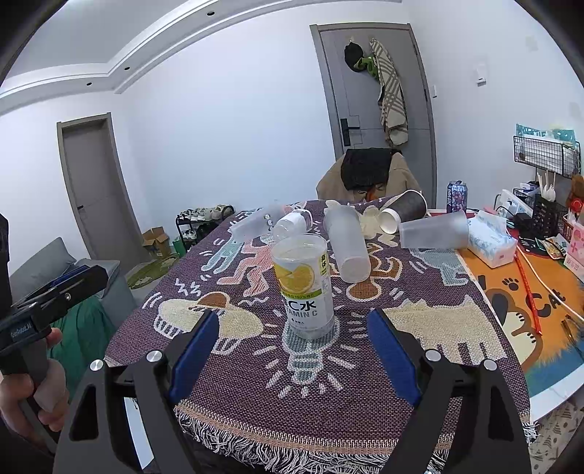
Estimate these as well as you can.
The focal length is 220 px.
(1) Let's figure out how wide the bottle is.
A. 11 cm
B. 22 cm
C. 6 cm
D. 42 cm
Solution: C
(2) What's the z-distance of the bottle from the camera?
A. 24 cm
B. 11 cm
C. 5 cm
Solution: A
